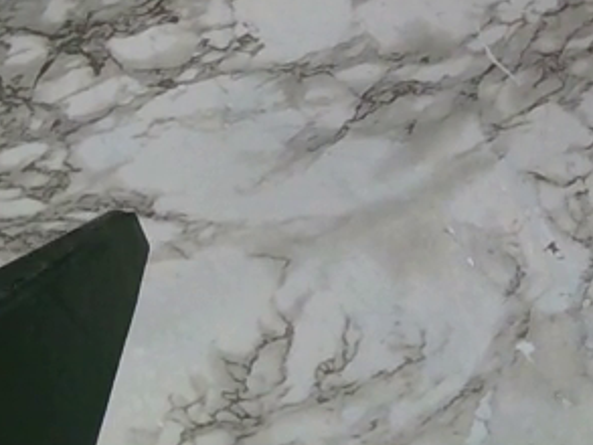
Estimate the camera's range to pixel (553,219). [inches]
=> Approx. 13.9 inches.
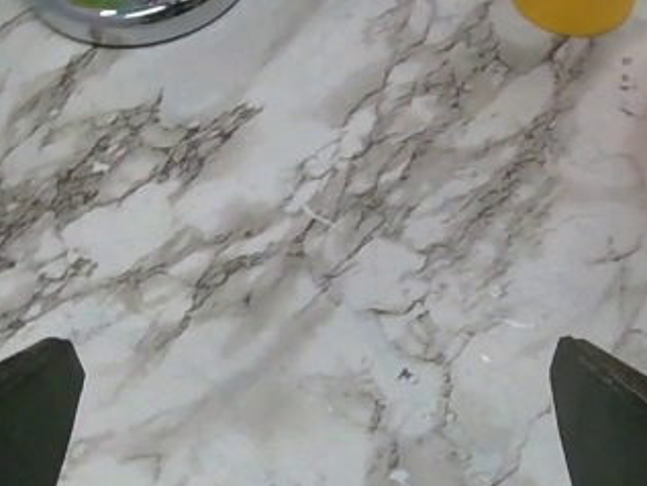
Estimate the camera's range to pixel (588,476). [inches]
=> Approx. 5.0 inches.
